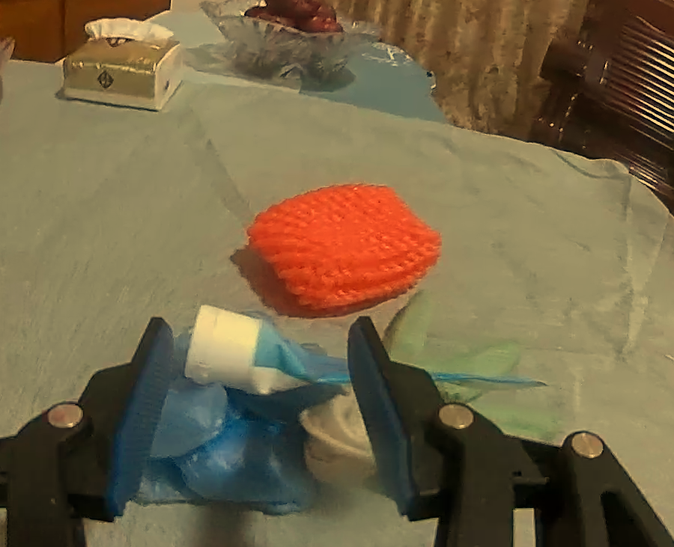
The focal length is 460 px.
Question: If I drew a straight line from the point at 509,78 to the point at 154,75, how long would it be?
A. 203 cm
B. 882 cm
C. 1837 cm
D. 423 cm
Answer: A.

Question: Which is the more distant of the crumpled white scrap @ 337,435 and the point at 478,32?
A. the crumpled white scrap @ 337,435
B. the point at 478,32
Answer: B.

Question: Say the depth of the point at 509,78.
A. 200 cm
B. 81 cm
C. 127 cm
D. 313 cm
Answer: A.

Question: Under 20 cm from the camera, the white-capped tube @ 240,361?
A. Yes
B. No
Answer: A.

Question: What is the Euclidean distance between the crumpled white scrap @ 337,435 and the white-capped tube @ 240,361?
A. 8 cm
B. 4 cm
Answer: B.

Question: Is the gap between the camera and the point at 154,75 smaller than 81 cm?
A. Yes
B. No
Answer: A.

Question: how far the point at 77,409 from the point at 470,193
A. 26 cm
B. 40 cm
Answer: B.

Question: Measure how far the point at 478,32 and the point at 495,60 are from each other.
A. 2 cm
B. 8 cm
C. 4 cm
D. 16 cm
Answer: D.

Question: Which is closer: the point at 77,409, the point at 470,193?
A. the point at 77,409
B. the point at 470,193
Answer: A.

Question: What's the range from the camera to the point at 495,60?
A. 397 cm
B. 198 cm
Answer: B.

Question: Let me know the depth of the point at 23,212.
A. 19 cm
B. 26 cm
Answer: B.

